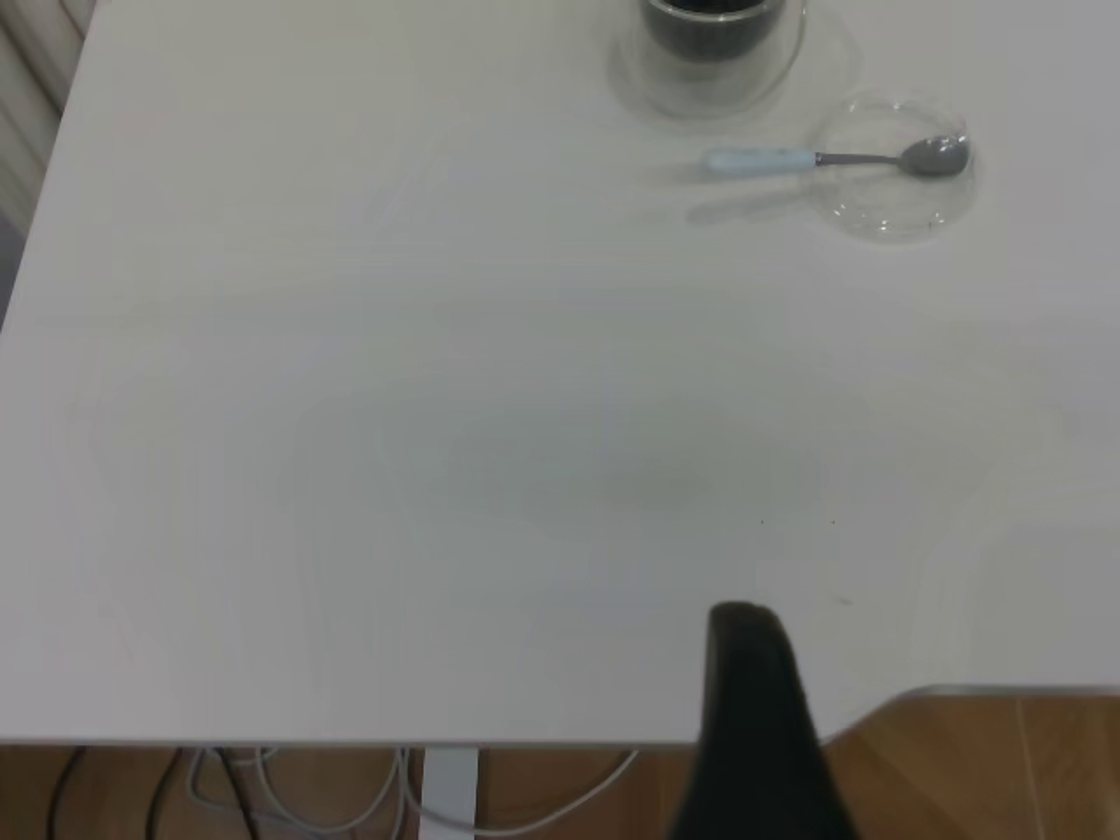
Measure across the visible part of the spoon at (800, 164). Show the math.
Real span ≈ 13.3 cm
Edges: (706, 170), (968, 155)
Span in pixels = √((968 − 706)² + (170 − 155)²) = 262 px
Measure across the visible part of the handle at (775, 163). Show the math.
Real span ≈ 5.8 cm
Edges: (704, 163), (816, 163)
Span in pixels = 816 − 704 = 112 px
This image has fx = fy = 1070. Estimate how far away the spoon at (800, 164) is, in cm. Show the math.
Distance from the camera = focal length × real span / span in pixels = 1070 × 13.3 / 262 = 54.3 cm
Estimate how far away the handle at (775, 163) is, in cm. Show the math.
Distance from the camera = focal length × real span / span in pixels = 1070 × 5.8 / 112 = 55.4 cm
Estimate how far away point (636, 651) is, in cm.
45.9
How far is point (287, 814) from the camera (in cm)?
113.1
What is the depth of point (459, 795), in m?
1.10
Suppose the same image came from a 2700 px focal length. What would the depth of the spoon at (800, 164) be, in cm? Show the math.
Distance from the camera = focal length × real span / span in pixels = 2700 × 13.3 / 262 = 137.1 cm
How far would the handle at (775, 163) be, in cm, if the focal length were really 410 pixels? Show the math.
Distance from the camera = focal length × real span / span in pixels = 410 × 5.8 / 112 = 21.2 cm
